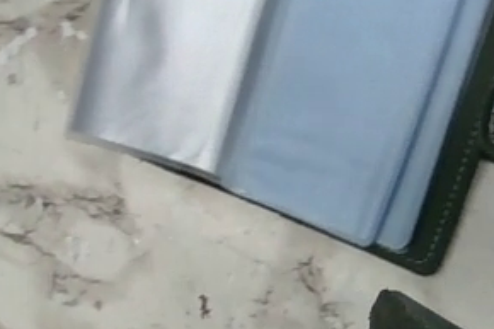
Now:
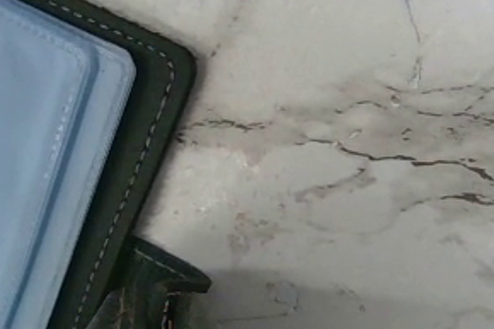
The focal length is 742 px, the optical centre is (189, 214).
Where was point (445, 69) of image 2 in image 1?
out of view
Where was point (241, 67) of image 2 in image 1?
out of view
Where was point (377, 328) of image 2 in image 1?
out of view
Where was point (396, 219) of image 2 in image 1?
out of view
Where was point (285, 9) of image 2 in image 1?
out of view
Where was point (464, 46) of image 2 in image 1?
out of view
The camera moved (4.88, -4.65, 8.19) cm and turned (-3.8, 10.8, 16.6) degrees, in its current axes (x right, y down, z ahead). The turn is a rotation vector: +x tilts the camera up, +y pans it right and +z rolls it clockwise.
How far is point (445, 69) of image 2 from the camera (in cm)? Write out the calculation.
Same point in image 1: out of view, so can't triangulate
Estimated depth ≈ 13.3 cm
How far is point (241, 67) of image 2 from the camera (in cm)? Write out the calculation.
Same point in image 1: out of view, so can't triangulate
Estimated depth ≈ 14.4 cm
